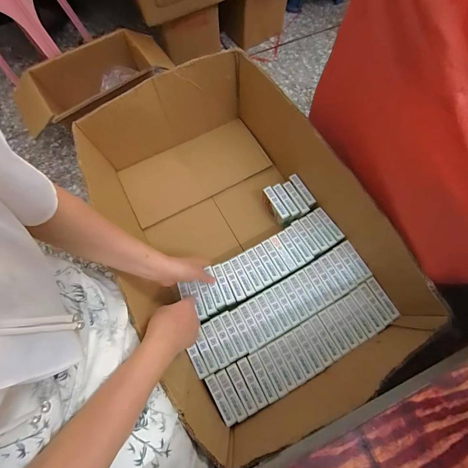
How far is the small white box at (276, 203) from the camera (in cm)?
61.9
